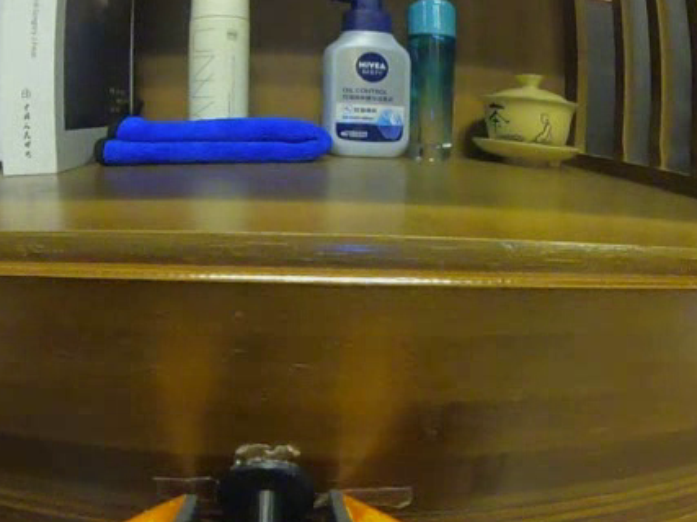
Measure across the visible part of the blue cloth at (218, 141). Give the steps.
Real size: about 13.0 cm
Edge pixels: (106, 141), (328, 141)
Size in the image = 328 - 106 = 222 px
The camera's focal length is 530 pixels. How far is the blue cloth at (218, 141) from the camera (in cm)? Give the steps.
Depth = focal length * real size / size in the image = 530 * 13.0 / 222 = 31.0 cm
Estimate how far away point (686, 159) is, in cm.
27.1
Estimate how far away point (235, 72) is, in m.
0.339
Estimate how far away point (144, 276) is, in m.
0.127
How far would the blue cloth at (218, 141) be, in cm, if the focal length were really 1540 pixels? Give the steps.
Depth = focal length * real size / size in the image = 1540 * 13.0 / 222 = 90.2 cm
